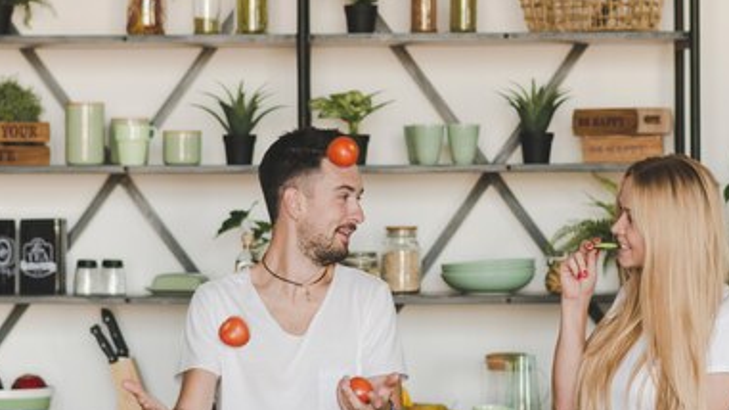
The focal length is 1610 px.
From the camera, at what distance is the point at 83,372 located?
497 cm

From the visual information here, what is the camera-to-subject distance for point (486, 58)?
16.1 ft

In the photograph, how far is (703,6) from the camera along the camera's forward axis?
4887 millimetres

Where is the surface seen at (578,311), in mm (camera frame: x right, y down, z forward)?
(480, 238, 3604)

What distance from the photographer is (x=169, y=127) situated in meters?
4.95

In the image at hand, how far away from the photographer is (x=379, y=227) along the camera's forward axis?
4.91m

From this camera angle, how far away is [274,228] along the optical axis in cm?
365

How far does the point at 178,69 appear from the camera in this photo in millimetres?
4945

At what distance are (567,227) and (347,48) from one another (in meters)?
0.86

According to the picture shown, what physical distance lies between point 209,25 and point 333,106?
444 mm

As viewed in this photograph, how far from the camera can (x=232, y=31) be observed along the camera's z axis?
4.92 m

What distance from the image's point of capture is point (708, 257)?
10.9 ft

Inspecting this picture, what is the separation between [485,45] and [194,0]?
2.88 ft

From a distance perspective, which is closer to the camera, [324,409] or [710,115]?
[324,409]

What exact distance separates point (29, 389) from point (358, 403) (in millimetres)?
1843

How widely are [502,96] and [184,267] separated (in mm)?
1097

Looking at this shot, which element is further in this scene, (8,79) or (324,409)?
(8,79)

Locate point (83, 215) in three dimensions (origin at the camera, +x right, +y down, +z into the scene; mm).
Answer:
(-861, 32, 4960)

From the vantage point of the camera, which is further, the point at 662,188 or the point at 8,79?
the point at 8,79

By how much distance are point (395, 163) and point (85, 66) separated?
3.26ft

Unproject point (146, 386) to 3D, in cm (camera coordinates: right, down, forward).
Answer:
(-67, 55, 495)
